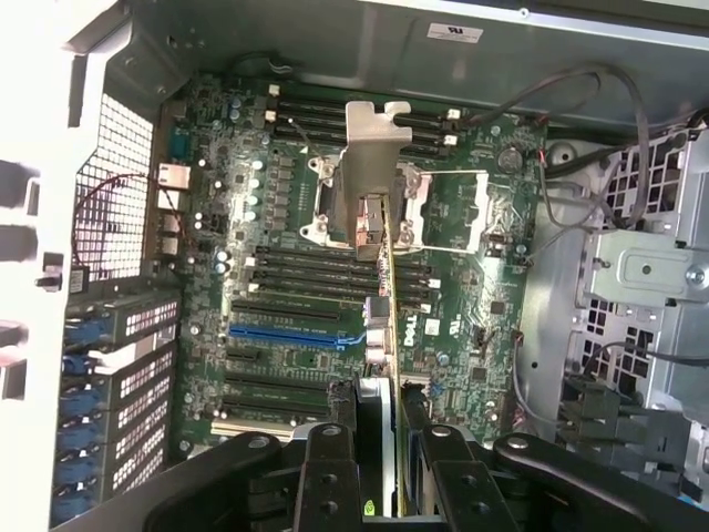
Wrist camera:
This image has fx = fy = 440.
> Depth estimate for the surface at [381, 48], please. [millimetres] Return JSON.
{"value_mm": 282}
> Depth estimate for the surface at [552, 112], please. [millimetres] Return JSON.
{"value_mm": 350}
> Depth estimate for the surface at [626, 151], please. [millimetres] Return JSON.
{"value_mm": 358}
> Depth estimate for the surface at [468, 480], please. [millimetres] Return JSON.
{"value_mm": 84}
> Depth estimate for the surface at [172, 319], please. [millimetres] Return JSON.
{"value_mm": 347}
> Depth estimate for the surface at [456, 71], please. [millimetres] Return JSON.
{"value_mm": 303}
